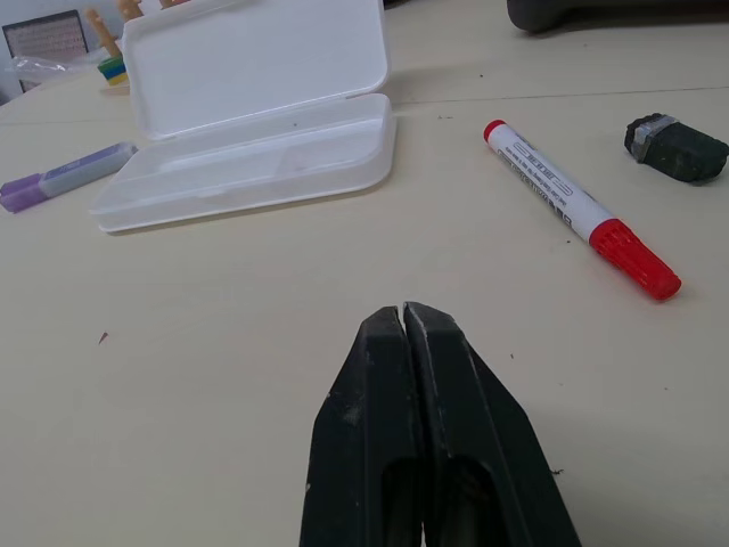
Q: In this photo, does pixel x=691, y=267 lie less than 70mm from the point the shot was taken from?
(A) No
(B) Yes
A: A
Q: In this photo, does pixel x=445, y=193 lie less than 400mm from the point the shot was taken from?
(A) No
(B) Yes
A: B
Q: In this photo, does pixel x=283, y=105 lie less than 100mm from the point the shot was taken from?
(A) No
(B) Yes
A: A
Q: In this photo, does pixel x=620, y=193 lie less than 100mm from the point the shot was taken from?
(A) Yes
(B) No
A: B
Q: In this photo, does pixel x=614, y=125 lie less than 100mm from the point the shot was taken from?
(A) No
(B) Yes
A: A
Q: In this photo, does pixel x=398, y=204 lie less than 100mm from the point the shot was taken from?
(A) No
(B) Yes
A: A
